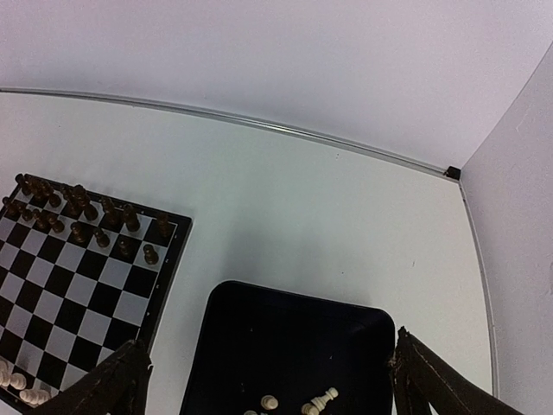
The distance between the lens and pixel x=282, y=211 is 40 cm.
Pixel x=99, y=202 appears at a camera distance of 34 cm.
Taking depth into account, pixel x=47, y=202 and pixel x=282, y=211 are 32 cm apart.
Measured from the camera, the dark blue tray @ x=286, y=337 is 30 cm away.
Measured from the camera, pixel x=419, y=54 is 38 cm away.
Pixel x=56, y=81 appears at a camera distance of 49 cm.
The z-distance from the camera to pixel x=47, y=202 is 32 cm.
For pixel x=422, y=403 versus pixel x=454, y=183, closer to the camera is pixel x=422, y=403.
